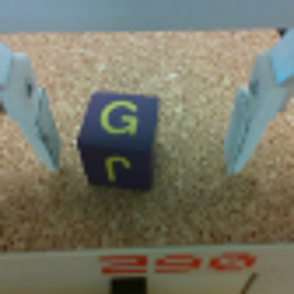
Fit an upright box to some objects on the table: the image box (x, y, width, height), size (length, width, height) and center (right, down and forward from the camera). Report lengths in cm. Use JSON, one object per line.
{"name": "purple cube", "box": [77, 91, 81, 98], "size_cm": [3.5, 3.3, 4.0], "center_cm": [-1.2, -0.1, 18.8]}

